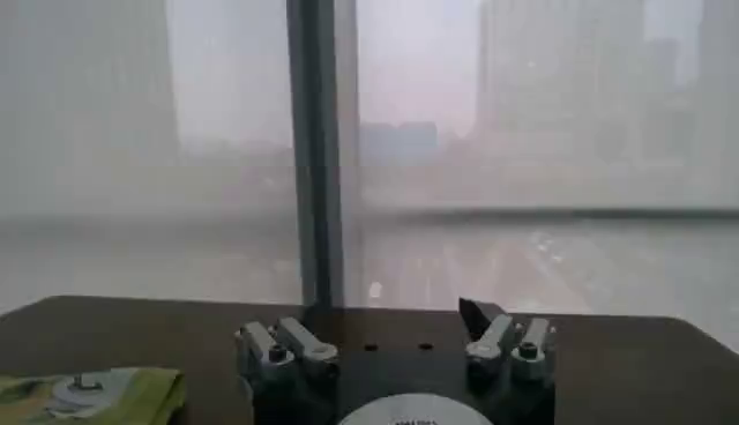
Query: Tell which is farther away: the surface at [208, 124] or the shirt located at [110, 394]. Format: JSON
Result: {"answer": "surface at [208, 124]"}
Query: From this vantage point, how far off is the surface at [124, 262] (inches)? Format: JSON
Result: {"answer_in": 35.3}
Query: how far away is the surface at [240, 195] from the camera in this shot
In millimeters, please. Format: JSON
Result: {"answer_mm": 859}
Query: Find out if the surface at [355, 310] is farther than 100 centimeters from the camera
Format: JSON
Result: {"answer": false}
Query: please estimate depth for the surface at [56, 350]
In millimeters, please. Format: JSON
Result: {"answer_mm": 572}
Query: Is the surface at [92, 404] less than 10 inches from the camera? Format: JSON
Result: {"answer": false}
